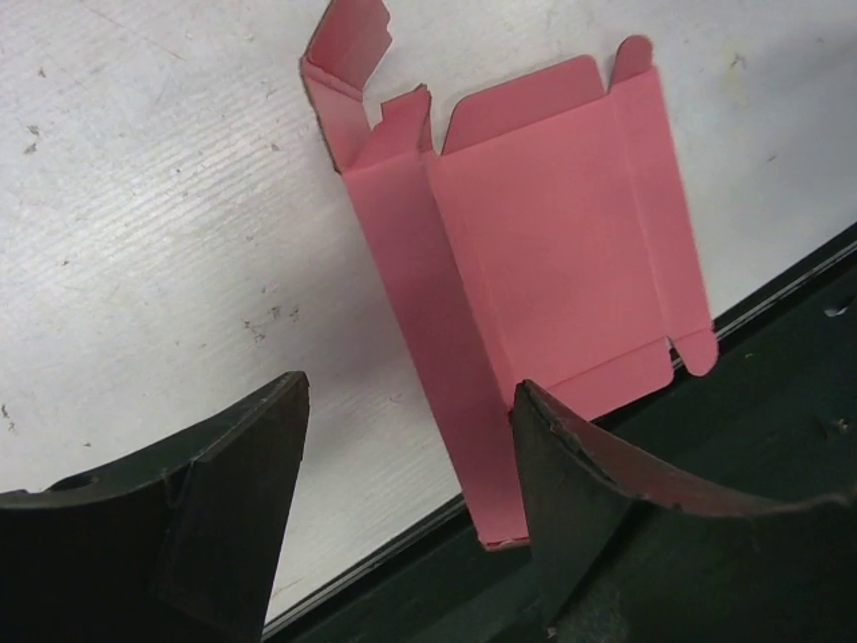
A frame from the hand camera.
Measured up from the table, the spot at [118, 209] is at 0.0 in.
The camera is 8.6 in above the table.
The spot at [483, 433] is 3.2 in above the table.
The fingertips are 3.1 in off the table.
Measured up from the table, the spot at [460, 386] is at 3.3 in.
